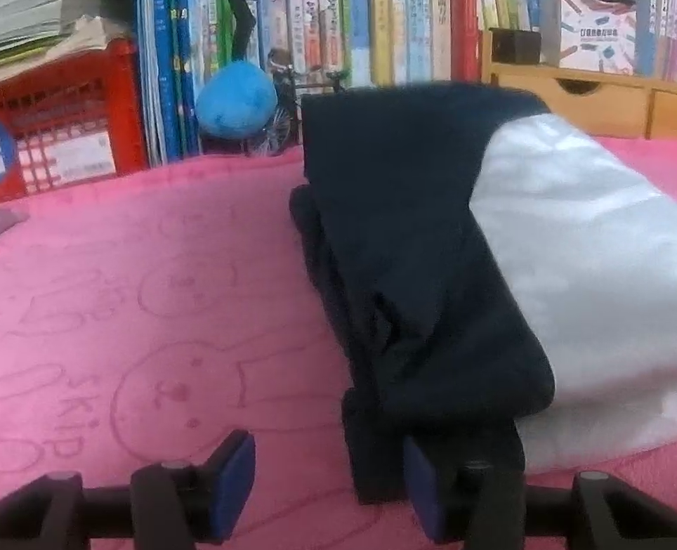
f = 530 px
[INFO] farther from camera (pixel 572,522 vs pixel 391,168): pixel 391,168
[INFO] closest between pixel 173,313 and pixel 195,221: pixel 173,313
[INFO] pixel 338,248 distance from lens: 227 millimetres
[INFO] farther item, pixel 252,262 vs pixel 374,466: pixel 252,262
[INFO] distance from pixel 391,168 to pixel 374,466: 164 millimetres
